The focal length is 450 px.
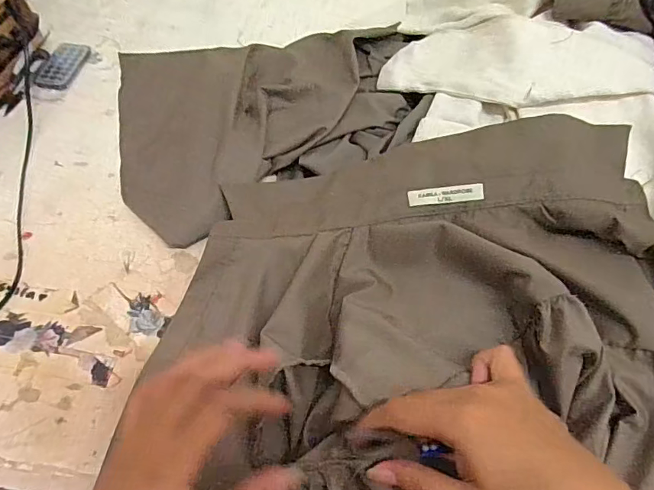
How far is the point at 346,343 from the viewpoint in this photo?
1.084ft

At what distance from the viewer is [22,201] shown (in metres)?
0.466

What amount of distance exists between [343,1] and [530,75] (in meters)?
0.411

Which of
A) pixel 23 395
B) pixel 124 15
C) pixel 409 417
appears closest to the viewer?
pixel 409 417

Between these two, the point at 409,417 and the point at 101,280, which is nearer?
the point at 409,417

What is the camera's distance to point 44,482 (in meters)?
0.330

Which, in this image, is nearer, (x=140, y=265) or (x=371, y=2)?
(x=140, y=265)

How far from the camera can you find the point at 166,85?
1.840 feet

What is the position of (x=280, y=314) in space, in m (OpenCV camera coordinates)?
(-0.038, 0.058, 0.367)

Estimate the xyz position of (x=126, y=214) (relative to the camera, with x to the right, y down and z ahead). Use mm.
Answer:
(-204, -30, 467)

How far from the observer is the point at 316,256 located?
1.274ft

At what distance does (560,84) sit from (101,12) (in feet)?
2.040

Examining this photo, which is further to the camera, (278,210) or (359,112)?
(359,112)

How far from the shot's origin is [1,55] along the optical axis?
554 mm

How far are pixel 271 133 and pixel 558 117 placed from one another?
0.286 meters

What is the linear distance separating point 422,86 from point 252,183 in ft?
0.673

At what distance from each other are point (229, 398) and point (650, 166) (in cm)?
43.3

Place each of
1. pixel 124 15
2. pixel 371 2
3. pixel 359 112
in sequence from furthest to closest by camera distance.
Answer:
pixel 371 2, pixel 124 15, pixel 359 112

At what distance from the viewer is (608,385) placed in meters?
0.303

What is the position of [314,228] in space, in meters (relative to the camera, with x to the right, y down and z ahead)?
(-0.011, -0.015, 0.420)

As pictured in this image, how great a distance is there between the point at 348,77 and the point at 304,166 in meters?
0.117

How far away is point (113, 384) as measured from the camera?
371mm

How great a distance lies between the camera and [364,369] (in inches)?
12.02
